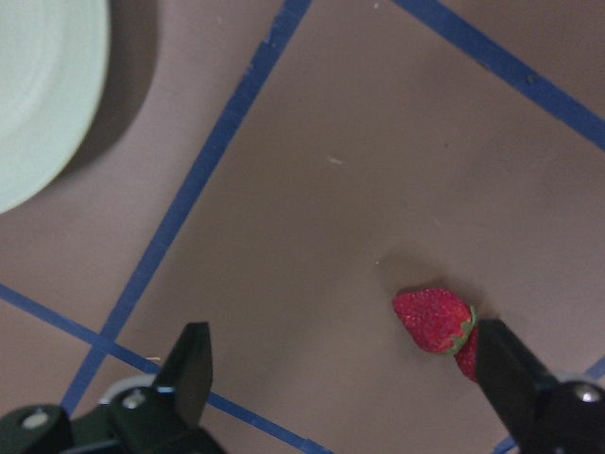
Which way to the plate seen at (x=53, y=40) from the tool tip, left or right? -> Left.
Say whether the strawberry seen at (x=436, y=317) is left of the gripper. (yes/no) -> No.
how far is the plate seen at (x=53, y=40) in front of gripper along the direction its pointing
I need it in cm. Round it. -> 5 cm.
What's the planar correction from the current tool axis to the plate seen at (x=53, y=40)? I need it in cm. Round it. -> 12 cm left; 11 cm up.
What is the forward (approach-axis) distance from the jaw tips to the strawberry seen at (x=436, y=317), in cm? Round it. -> 5 cm.
